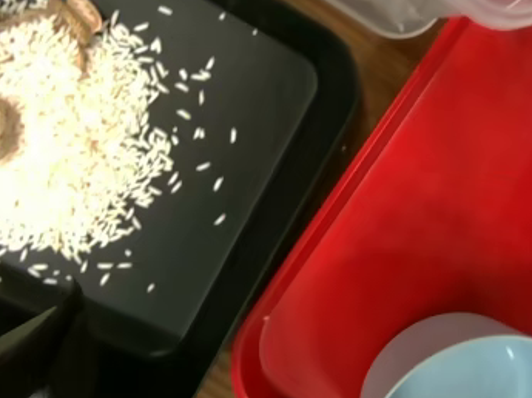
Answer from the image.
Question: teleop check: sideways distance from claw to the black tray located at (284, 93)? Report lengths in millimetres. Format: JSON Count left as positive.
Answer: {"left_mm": 17}

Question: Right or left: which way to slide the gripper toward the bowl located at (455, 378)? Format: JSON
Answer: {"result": "right"}

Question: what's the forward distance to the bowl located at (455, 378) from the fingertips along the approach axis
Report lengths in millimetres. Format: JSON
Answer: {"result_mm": 121}

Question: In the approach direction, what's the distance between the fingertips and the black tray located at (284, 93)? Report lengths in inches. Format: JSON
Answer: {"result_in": 6.0}

